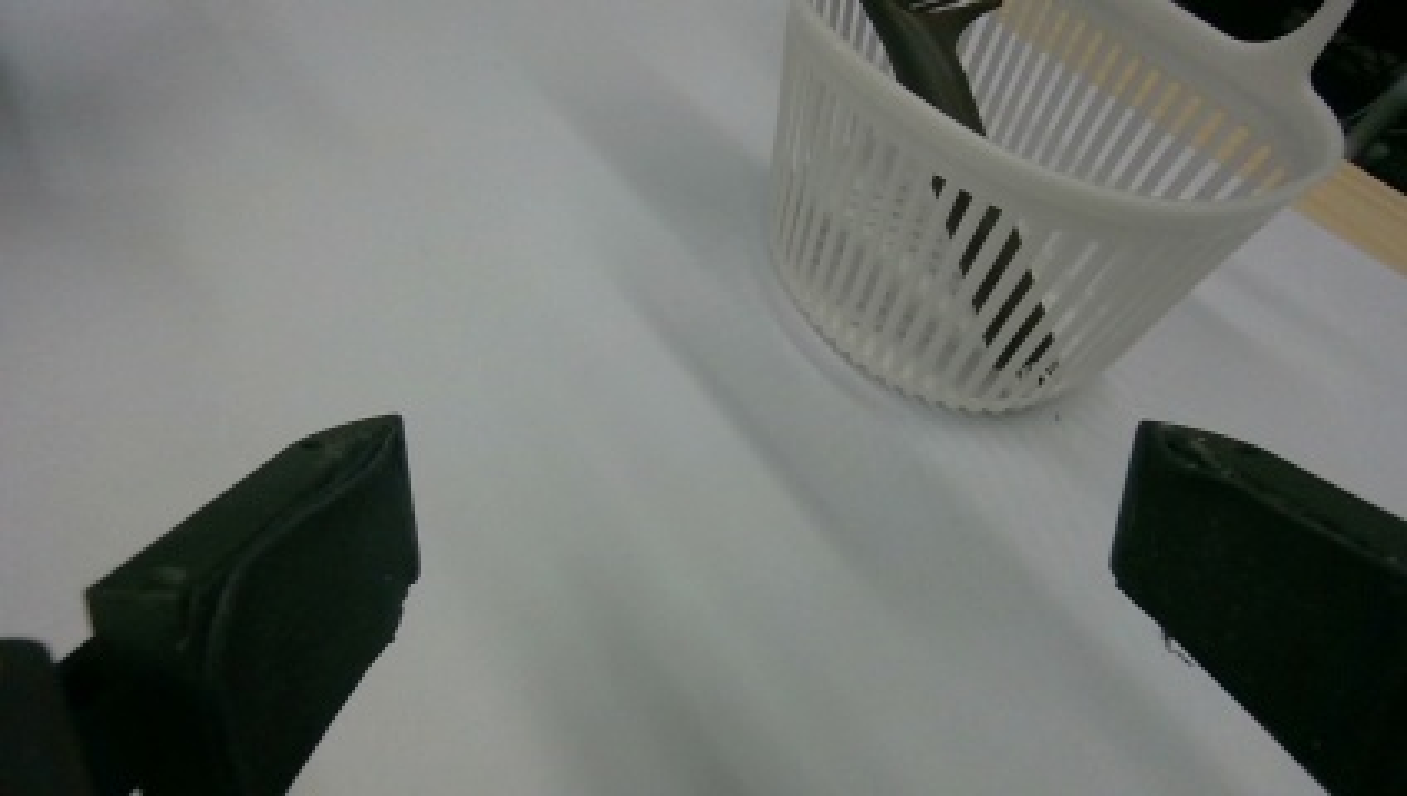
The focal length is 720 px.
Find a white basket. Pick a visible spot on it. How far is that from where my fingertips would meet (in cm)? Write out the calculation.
Where the fingertips would meet: pixel (759, 439), depth ≈ 11.2 cm
White basket: pixel (1166, 134), depth ≈ 20.4 cm
Forward = object depth - fingertip depth = 20.4 - 11.2 = 9.2 cm
Right of the fingertips ≈ 12.4 cm
Down from the fingertips ≈ -8.2 cm
Total distance = √(forward² + right² + down²) = √(9.2² + 12.4² + (-8.2)²) = 17.5 cm
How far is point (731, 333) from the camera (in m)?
0.240
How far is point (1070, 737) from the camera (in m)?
0.177
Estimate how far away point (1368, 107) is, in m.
1.234
